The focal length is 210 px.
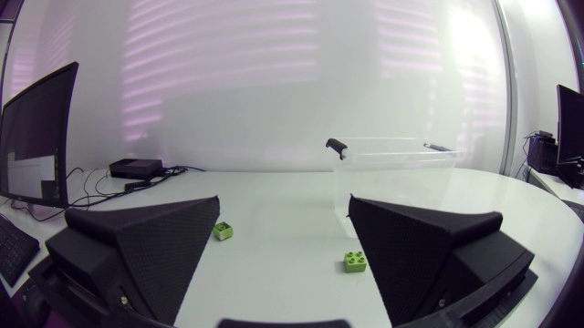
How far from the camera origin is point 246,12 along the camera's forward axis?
0.695 meters

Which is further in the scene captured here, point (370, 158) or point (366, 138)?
point (366, 138)

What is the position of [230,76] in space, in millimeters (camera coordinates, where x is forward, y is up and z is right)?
(748, 281, -205)

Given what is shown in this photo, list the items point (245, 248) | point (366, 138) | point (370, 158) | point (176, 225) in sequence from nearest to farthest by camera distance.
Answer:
point (176, 225) < point (370, 158) < point (245, 248) < point (366, 138)

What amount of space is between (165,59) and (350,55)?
77.6 cm

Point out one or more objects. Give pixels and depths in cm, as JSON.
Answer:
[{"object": "black box", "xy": [137, 168], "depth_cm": 66.1}]

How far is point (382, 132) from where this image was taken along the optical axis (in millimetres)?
784

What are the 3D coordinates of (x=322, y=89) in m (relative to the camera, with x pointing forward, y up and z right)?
(0.756, 0.225, 0.149)

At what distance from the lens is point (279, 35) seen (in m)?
0.716

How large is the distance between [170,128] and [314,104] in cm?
60.5

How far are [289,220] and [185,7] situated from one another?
3.069 ft

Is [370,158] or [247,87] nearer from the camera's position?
[370,158]

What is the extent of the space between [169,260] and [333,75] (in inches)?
31.27

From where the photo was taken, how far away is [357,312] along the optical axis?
0.196 metres

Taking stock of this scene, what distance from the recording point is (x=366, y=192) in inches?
13.37

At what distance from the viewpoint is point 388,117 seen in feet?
2.534

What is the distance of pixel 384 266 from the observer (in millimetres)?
65

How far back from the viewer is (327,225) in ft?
1.393
